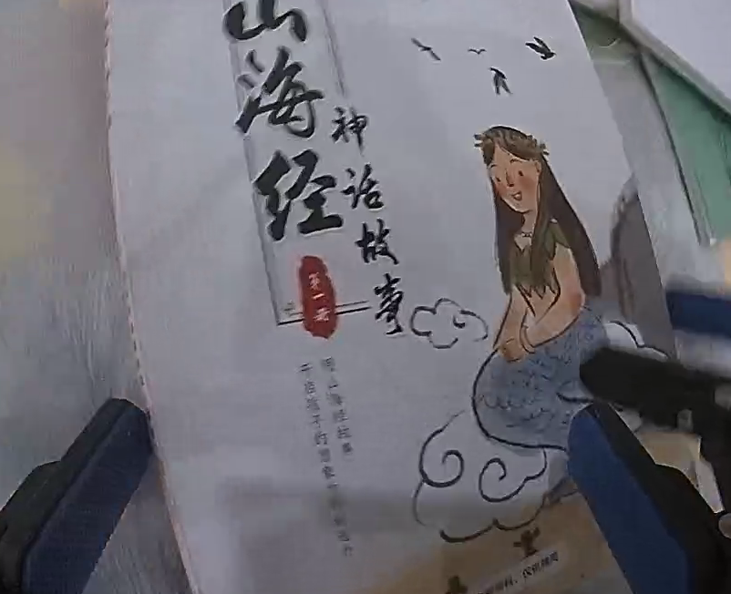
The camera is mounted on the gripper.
**Question:** What's the 3D distance the spot at (595, 466) to the spot at (579, 209)?
**Answer:** 9.4 centimeters.

**Question:** What's the 3D distance the spot at (437, 445) to the spot at (289, 218)?
**Answer:** 6.5 centimeters.

**Question:** What's the 3D distance the spot at (32, 395) to the spot at (684, 201)?
**Answer:** 24.0 centimeters.

**Question:** Along the viewing direction, how far away is the spot at (289, 218)?
**Answer:** 12.5 centimeters.

**Question:** Check which of the spot at (251, 218) and the spot at (579, 209) is farther from the camera.
**Answer:** The spot at (579, 209).

**Question:** Which is closest to the camera between the spot at (684, 201) and the spot at (595, 466)?
**Answer:** The spot at (595, 466).

**Question:** Which one is closer up, the spot at (437, 445) or the spot at (32, 395)?
**Answer:** The spot at (32, 395).

